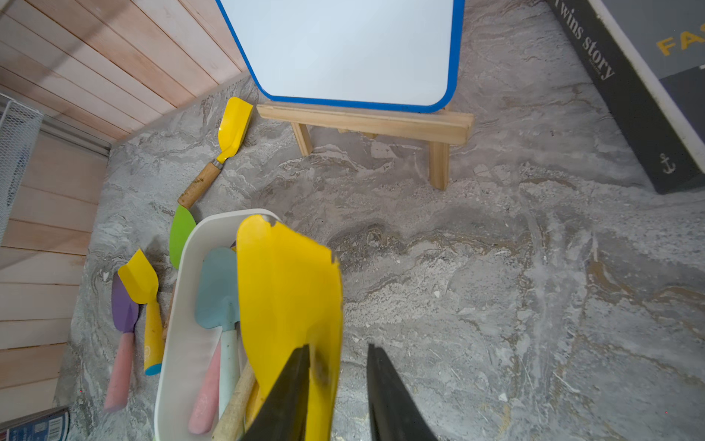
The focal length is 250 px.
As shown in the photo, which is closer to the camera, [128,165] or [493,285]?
[493,285]

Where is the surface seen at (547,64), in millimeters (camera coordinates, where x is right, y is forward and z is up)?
(194, 258, 145)

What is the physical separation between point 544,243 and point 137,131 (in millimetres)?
795

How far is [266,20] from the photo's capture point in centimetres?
21.8

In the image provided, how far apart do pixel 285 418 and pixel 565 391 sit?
0.238m

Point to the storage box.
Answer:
[170,346]

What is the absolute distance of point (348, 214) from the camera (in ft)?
1.004

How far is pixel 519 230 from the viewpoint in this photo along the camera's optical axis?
9.26 inches

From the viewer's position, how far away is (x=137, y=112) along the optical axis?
0.547 meters

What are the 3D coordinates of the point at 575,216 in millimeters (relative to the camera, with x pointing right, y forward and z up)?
(189, 223, 4)

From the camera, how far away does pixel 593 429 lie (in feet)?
0.626

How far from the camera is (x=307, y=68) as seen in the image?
23.4 cm

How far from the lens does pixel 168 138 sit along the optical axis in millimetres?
509

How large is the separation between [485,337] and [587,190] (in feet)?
0.478

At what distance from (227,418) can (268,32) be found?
34.8 cm

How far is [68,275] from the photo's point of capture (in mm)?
551

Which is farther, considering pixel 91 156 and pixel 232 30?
pixel 91 156

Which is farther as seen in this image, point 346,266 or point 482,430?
point 346,266
